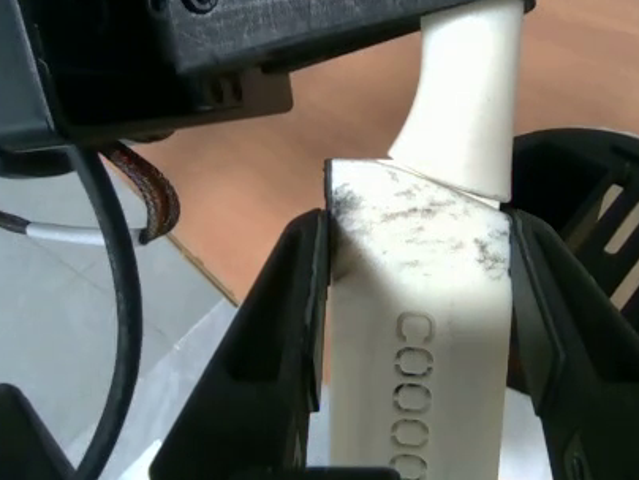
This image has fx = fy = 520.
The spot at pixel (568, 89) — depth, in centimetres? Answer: Its depth is about 56.5 centimetres.
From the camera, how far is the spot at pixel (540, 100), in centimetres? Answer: It's roughly 56.8 centimetres from the lens.
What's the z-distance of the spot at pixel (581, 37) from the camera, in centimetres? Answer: 61.2 centimetres, roughly.
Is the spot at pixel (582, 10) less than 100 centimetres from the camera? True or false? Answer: true
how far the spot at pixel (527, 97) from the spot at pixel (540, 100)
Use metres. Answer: I get 0.015 metres.
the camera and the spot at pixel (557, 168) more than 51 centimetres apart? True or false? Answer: false
